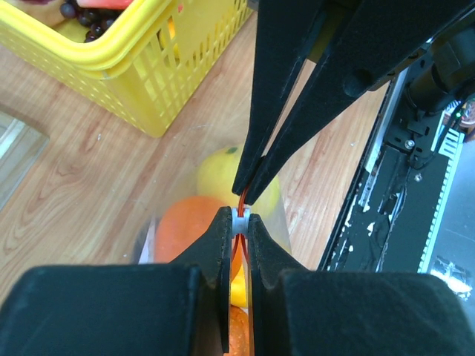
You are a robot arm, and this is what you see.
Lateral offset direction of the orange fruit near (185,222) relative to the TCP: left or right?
left
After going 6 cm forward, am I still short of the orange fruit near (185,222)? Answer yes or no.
no
